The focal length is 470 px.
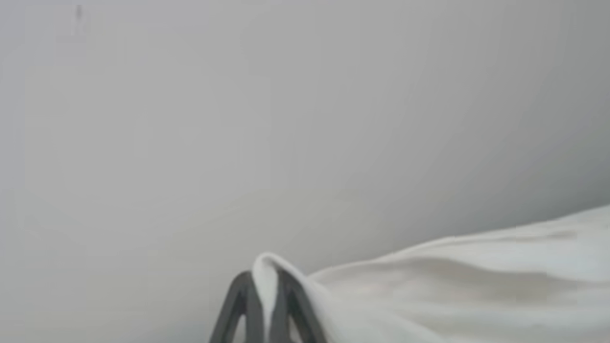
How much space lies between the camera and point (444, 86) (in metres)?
0.470

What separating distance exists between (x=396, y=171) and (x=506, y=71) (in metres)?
0.143

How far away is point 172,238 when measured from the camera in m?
0.504

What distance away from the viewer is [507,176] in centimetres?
56.1

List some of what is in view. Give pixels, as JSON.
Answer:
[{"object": "white sleeve", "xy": [473, 332]}, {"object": "plain pale wall", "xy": [40, 121]}]

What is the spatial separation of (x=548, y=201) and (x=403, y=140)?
234mm

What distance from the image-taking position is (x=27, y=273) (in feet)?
1.574

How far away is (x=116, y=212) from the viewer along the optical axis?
467mm

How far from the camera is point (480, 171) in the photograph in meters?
0.547

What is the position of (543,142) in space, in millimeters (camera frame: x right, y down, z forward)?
(263, -33, 544)

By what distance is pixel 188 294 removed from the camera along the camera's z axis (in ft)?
1.813

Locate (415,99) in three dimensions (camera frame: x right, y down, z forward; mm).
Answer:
(104, -70, 469)

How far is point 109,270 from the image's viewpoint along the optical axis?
20.02 inches

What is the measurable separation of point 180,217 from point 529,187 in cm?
41.2
